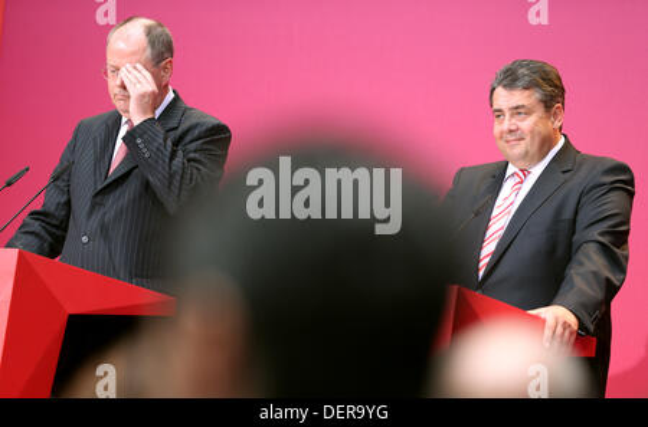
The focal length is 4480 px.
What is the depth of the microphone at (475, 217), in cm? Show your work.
Opposite edges: (448, 197), (496, 197)
Real size across the line of sight ≈ 10.5 cm
Size in pixels = 496 − 448 = 48 px
Distance = focal length × real size ÷ size in pixels = 4480 × 10.5 ÷ 48 = 980.0 cm
